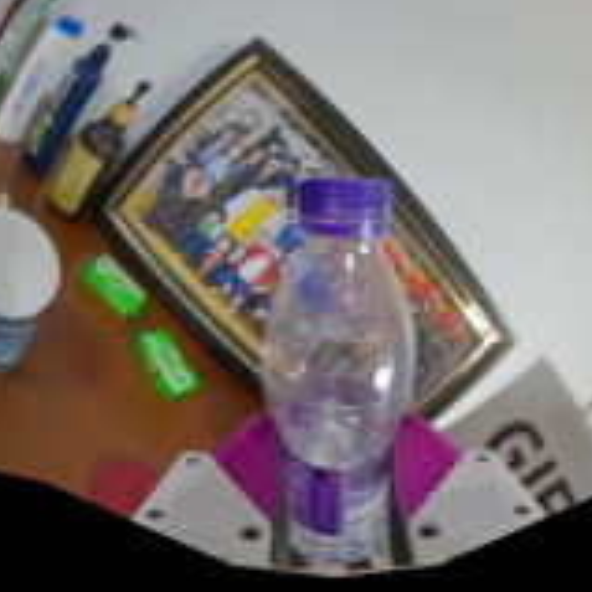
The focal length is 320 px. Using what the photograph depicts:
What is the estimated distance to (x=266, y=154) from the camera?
0.396 metres

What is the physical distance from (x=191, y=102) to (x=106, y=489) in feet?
1.449

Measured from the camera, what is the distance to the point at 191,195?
0.401 metres

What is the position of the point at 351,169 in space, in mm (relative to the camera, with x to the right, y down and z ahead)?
(70, -166, 401)

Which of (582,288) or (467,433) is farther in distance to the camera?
(582,288)

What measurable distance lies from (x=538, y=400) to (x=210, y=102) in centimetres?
57.1

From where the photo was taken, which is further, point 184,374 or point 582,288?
point 582,288

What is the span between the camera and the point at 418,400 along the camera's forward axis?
1.566 feet

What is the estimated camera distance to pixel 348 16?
356mm

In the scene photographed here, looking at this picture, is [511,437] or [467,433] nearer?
[511,437]

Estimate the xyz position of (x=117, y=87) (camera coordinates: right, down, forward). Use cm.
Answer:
(-33.3, -35.5, 41.4)

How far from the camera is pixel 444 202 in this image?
0.443m

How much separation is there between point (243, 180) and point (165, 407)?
291 millimetres

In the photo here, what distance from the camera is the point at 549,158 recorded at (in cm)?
39.4

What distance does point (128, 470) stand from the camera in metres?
0.231

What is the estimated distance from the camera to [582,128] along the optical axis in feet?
1.180

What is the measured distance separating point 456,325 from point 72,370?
0.509m
